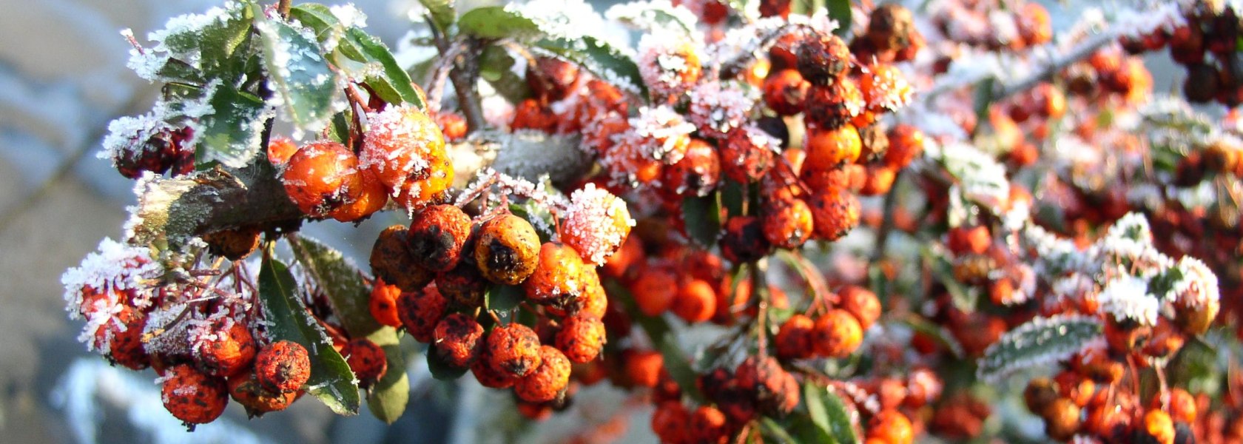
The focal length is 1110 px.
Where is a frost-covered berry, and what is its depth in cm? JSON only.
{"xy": [407, 155], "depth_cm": 11.9}
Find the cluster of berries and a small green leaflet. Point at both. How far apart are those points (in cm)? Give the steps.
Cluster of berries: at (194, 334), depth ~ 13.0 cm
Small green leaflet: at (305, 334), depth ~ 13.7 cm
Offset across the image ~ 1.1 cm
Depth offset = 13.7 - 13.0 = 0.7 cm
Total distance = sqrt(offset across the image**2 + depth offset**2) = sqrt(1.1**2 + 0.7**2) = 1.3 cm
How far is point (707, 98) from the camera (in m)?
0.152
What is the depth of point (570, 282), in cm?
12.7
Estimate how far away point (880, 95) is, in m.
0.152
